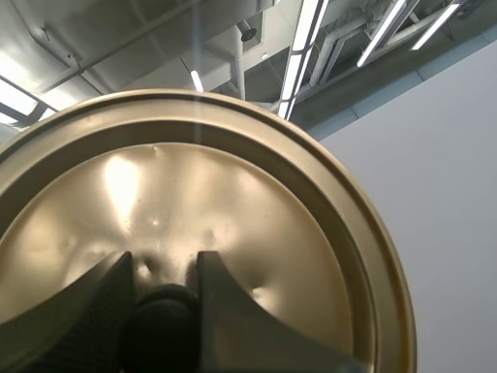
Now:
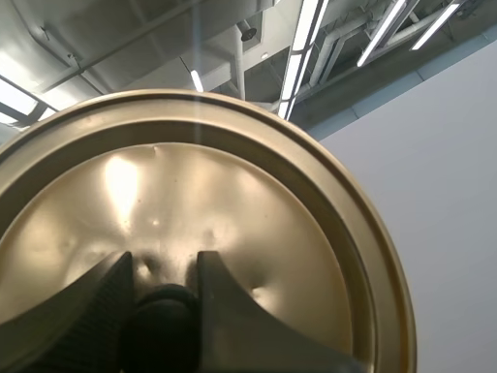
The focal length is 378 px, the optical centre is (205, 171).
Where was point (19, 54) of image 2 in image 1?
[19, 55]
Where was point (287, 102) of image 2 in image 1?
[287, 102]
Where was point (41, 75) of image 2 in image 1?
[41, 75]
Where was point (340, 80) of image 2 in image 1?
[340, 80]
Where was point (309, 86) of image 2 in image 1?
[309, 86]
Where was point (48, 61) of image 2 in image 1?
[49, 61]
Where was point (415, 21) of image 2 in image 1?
[415, 21]
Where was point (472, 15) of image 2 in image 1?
[472, 14]
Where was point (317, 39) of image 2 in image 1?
[317, 39]
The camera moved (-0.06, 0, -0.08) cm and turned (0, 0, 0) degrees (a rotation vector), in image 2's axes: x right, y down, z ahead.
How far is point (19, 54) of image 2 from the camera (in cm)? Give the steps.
In image 1: (19, 55)
Lens distortion: small
Corrected for the turn = (19, 55) rotated by (0, 0, 0) degrees = (19, 55)
Disparity in y = 55 - 54 = 1 px, too small to triangulate
Depth ~ 160.5 cm
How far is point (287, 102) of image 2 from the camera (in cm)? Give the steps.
In image 1: (287, 102)
Lens distortion: small
Corrected for the turn = (287, 102) rotated by (0, 0, 0) degrees = (287, 102)
Disparity in x = 287 - 287 = 0 px, too small to triangulate
Depth ~ 282.2 cm
